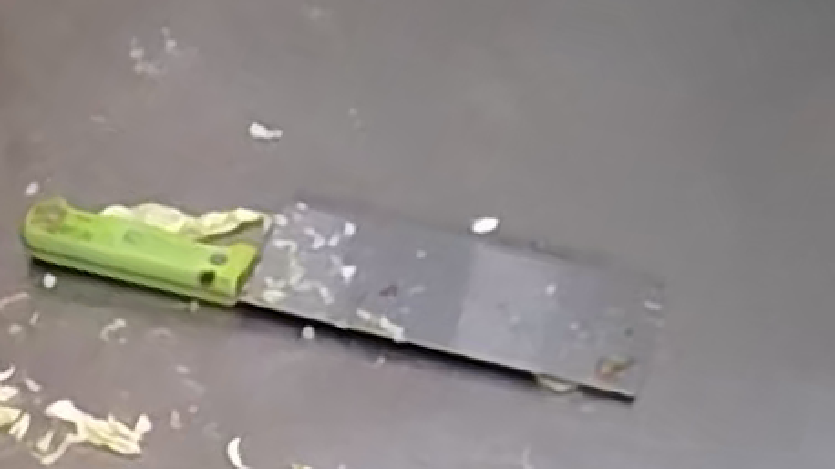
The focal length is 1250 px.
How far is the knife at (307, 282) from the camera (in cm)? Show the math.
Opposite edges: (39, 201), (653, 343)
Physical span parallel to the image plane ~ 29.0 cm
Span in pixels = sqrt((653 - 39)**2 + (343 - 201)**2) = 630 px
Distance = focal length * physical span / span in pixels = 1250 * 29.0 / 630 = 57.5 cm
